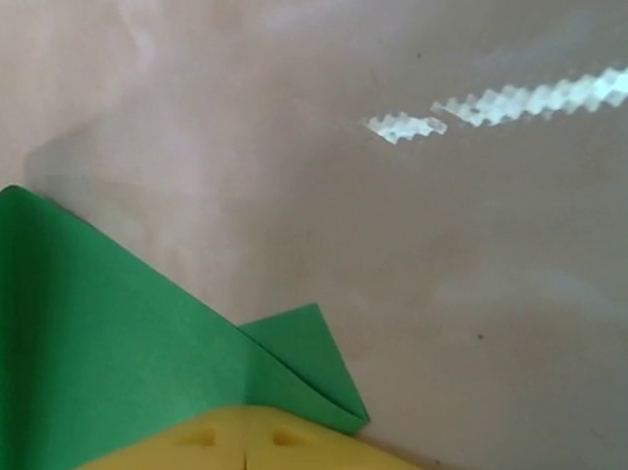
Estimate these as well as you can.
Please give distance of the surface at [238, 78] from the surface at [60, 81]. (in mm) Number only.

40

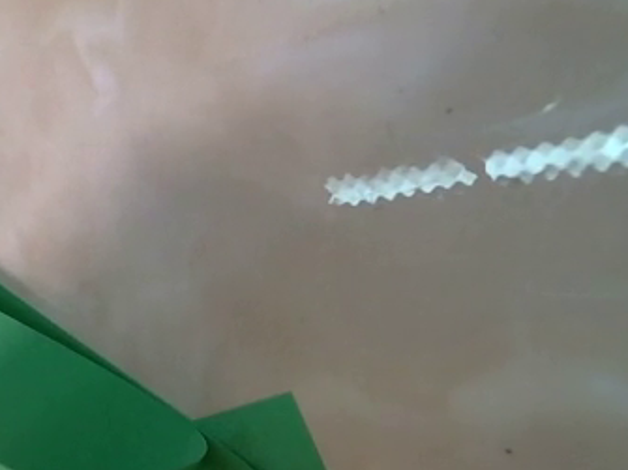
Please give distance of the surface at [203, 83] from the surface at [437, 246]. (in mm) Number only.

30

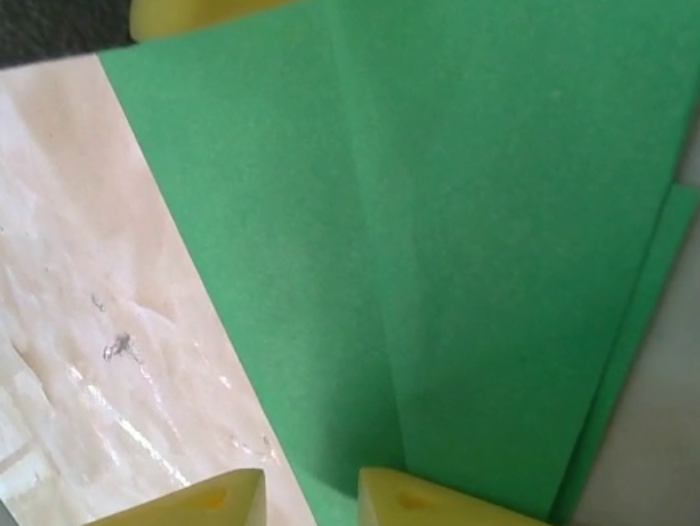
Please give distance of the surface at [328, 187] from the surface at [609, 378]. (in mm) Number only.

44

